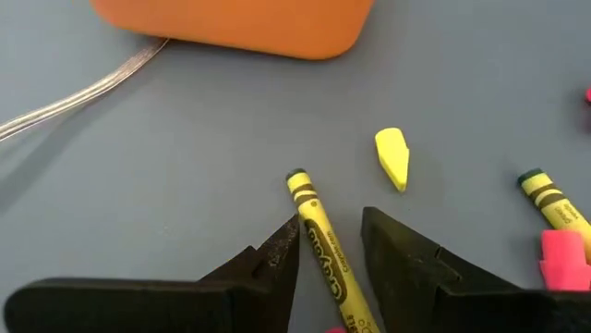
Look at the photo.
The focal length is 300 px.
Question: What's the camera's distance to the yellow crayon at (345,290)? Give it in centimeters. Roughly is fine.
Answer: That's 9 cm.

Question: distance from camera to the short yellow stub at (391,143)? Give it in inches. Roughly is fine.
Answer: It's roughly 5 in from the lens.

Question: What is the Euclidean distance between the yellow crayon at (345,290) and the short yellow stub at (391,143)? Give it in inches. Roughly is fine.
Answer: The distance is about 2 in.

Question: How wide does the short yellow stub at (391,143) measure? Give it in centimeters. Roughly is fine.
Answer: Best guess: 1 cm.

